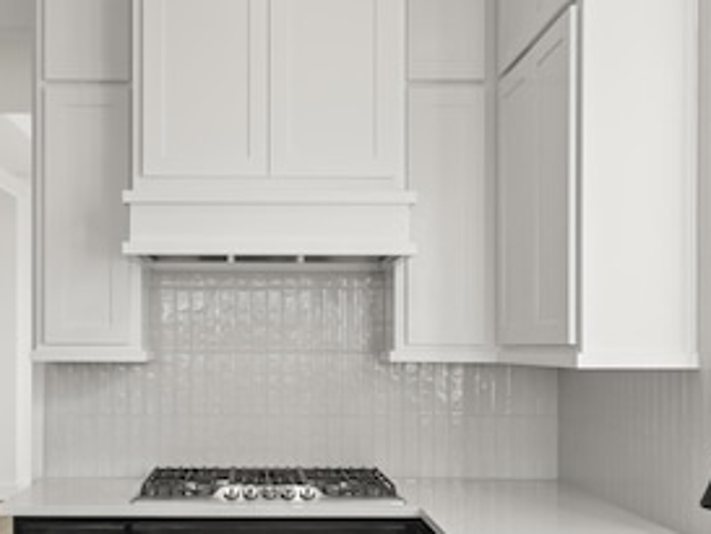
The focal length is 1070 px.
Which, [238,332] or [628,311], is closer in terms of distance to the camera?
[628,311]

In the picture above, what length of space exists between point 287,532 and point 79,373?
1.09 meters

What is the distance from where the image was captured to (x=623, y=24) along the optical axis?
2862 mm

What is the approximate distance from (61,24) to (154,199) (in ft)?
2.38

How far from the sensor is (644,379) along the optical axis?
10.2ft

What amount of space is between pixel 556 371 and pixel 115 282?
1584mm

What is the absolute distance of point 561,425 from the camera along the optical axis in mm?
3847

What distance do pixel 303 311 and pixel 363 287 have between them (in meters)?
0.23

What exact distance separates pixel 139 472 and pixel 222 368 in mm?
475

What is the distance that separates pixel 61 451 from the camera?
367 cm

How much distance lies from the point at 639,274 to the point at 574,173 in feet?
1.01

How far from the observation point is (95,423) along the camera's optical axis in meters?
3.71

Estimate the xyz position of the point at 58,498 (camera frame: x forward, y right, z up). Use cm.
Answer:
(314, -90, -70)

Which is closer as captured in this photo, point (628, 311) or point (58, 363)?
point (628, 311)

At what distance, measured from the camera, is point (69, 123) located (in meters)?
3.48

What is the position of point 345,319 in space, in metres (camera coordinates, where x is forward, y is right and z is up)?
(3.82, -0.04, -0.19)

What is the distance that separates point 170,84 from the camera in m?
3.31

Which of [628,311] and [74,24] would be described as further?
[74,24]

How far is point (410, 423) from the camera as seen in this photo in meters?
3.82

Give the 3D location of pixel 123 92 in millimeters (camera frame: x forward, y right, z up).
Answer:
(3504, -761, 569)

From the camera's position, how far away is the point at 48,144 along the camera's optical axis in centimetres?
345
